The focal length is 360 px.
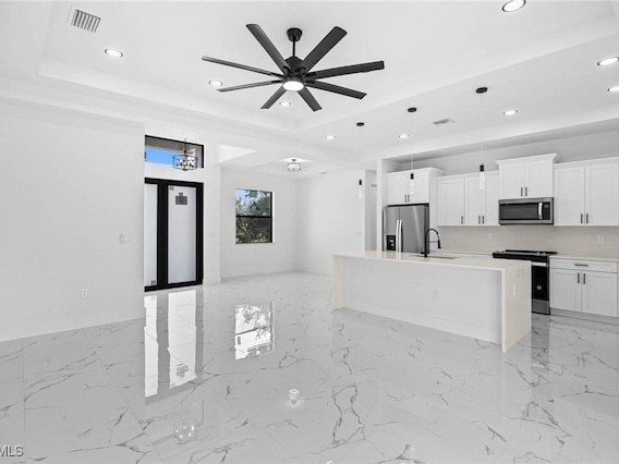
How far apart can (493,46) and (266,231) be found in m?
6.90

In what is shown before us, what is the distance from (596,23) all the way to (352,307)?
4096 millimetres

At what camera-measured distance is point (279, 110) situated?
5077mm

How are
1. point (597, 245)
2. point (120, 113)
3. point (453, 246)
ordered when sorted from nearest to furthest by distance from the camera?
point (120, 113) < point (597, 245) < point (453, 246)

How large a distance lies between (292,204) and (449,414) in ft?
26.0

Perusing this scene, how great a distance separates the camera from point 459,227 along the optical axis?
264 inches

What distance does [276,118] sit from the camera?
5406 millimetres

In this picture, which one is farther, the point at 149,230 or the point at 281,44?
the point at 149,230

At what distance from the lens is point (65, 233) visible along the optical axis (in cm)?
428

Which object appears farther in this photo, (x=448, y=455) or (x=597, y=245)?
(x=597, y=245)

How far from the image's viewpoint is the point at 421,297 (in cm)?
463

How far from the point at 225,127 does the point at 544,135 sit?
464cm

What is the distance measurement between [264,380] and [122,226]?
3086 millimetres

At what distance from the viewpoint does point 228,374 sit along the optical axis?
3031 millimetres

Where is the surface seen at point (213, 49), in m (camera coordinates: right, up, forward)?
(-0.93, 1.76, 3.40)

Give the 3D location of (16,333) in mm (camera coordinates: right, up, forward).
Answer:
(-3322, -1155, 3921)

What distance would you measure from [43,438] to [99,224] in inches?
118

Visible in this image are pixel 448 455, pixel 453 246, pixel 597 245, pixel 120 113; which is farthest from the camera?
pixel 453 246

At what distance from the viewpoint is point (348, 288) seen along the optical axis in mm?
5495

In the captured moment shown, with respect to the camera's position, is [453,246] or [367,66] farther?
[453,246]

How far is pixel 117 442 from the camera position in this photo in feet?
6.75

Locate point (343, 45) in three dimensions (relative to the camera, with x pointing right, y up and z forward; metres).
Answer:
(0.32, 1.75, 3.35)

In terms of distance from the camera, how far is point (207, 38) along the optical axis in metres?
3.21
